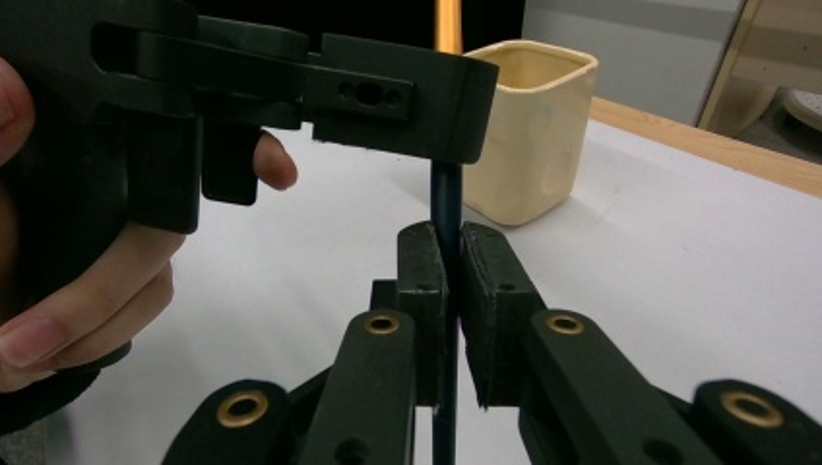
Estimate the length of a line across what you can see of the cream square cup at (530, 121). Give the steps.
Actual size ≈ 13.1 cm
Edges: (529, 220), (532, 42)
Size in pixels = √((532 - 529)² + (220 - 42)²) = 178 px
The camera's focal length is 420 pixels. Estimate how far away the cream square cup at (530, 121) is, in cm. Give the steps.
Depth = focal length × actual size / size in pixels = 420 × 13.1 / 178 = 30.9 cm
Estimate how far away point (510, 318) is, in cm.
7.3
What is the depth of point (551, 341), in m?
0.06
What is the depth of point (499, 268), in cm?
7.8
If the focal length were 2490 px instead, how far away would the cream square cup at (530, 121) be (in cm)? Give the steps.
Depth = focal length × actual size / size in pixels = 2490 × 13.1 / 178 = 183.3 cm
